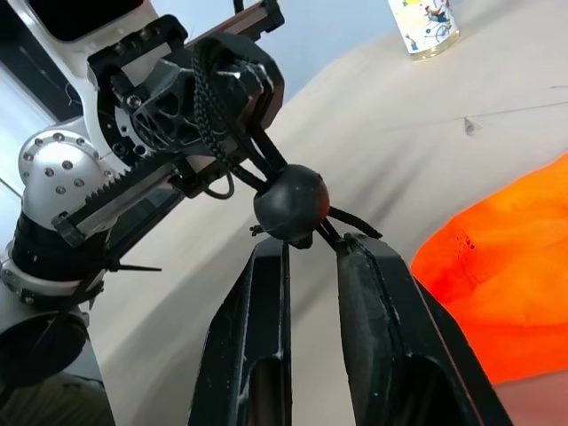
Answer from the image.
width of the round black stopper bead, in cm?

2.1 cm.

please estimate depth for the round black stopper bead
A: 8.8 cm
B: 16.6 cm
C: 31.3 cm

A: 8.8 cm

